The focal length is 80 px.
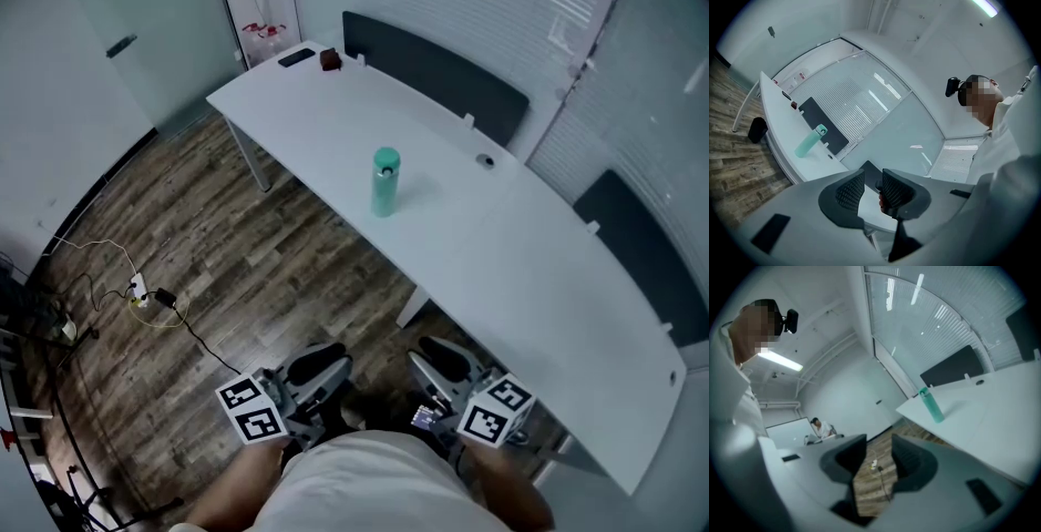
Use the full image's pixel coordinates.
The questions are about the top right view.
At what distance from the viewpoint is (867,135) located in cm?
100.9

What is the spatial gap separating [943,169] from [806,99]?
7.800 ft

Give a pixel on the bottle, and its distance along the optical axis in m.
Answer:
(810, 141), 0.355 m

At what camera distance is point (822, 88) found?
92.4 centimetres

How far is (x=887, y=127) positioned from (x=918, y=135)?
0.569 metres

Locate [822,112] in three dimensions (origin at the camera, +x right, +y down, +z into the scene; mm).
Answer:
(-670, -242, 865)

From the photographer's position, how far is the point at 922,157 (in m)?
1.179

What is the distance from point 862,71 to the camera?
1.120 m

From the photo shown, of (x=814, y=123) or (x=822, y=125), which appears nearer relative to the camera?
(x=822, y=125)

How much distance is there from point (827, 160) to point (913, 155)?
1168mm

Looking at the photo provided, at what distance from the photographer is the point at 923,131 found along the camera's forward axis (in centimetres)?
124.8

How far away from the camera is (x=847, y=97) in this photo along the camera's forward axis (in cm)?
100.4

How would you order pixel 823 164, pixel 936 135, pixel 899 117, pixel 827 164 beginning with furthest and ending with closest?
pixel 936 135 → pixel 899 117 → pixel 827 164 → pixel 823 164

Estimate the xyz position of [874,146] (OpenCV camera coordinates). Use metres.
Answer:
(-0.003, 0.198, 1.013)

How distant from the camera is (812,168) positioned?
14.87 inches

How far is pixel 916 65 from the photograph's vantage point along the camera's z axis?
1.189m

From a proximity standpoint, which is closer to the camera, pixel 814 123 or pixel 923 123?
pixel 814 123

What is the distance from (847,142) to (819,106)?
1.982ft
